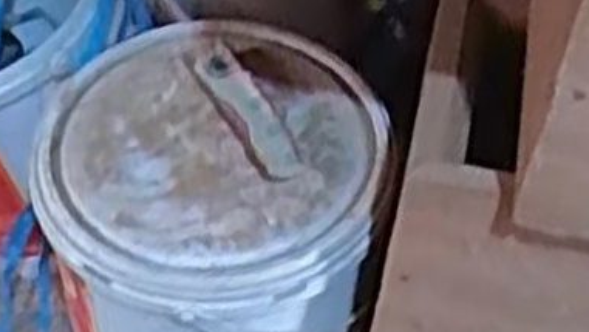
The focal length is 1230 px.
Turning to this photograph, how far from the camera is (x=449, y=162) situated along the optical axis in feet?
1.659

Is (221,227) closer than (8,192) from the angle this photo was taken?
Yes

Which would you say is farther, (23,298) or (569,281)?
(23,298)

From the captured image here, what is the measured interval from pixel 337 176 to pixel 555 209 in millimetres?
134

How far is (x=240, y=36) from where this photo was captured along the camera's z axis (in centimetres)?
63.3

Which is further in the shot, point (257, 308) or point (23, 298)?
point (23, 298)

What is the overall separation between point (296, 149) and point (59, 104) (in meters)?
0.127

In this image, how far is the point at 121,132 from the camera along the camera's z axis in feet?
1.957

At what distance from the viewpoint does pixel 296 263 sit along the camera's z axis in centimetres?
55.2

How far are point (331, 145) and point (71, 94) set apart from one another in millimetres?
138

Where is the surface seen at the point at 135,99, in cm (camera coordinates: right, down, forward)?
(-7.8, -3.3, 60.4)

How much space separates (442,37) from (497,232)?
0.377 ft

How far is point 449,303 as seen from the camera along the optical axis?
1.811 feet

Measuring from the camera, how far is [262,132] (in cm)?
58.4

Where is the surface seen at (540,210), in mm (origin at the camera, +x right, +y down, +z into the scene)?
(93, 17, 473)

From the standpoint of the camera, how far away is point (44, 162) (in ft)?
1.937

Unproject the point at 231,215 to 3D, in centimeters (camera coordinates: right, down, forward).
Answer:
(-2.9, 2.3, 56.2)

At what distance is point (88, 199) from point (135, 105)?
0.058m

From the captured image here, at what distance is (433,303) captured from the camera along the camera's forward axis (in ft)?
1.816

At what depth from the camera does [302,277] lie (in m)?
0.553

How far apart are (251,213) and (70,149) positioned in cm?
9.9
